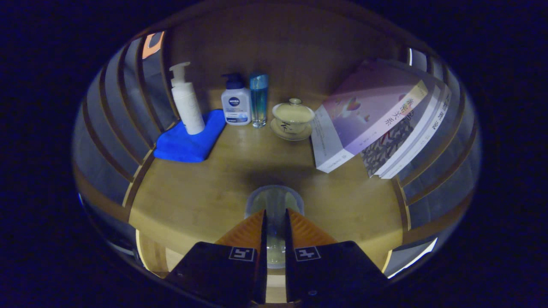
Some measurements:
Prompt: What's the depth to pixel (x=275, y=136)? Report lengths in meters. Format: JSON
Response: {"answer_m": 0.270}

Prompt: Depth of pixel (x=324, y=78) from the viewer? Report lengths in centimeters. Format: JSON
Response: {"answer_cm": 22.0}

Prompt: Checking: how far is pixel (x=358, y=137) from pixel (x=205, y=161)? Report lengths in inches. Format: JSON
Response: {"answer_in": 9.4}

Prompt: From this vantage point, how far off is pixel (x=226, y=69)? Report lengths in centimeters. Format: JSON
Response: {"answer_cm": 21.4}

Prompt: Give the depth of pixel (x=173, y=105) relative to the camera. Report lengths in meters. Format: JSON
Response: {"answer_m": 0.257}

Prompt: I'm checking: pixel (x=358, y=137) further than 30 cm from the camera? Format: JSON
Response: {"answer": false}

